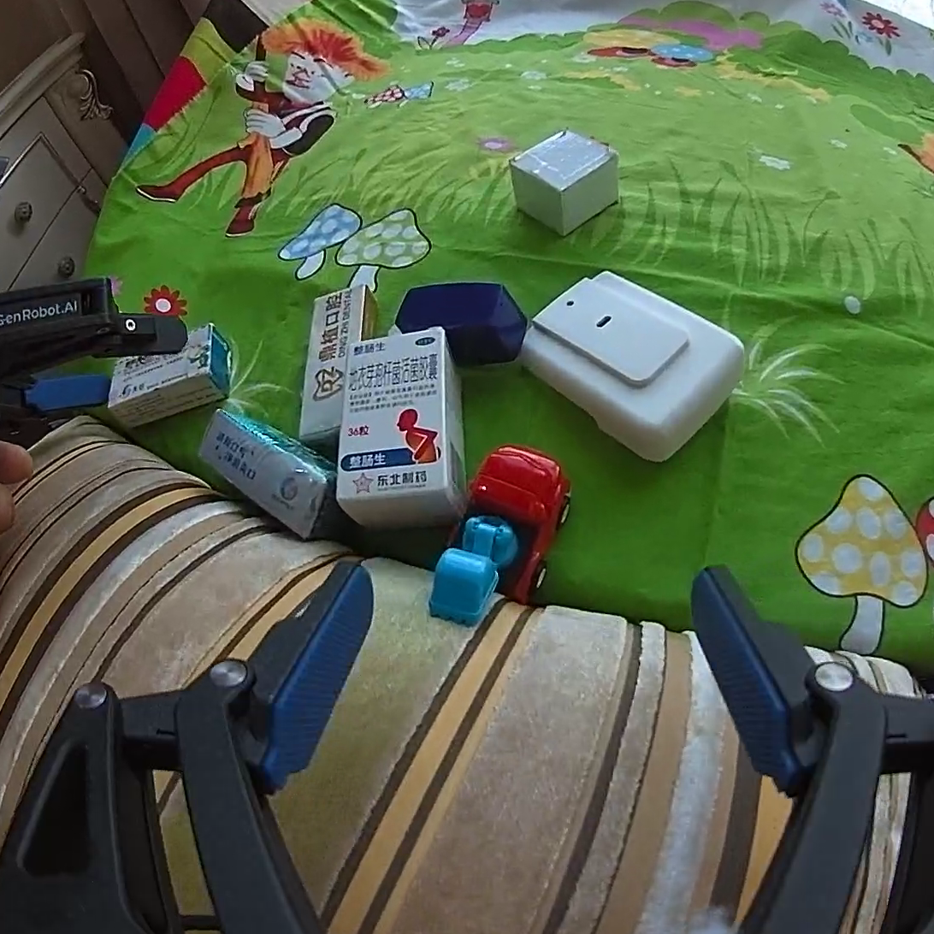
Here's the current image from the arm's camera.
the on-screen vertical direction for getting the small silver cube located at <565, 179> to the red toy car located at <517, 484> is down
Horizontal move in the image needed to bring the dark blue block located at <480, 318> to the white plastic switch housing located at <651, 368>: right.
The way the red toy car located at <517, 484> must go, vertically in the frame, to land at the dark blue block located at <480, 318> is up.
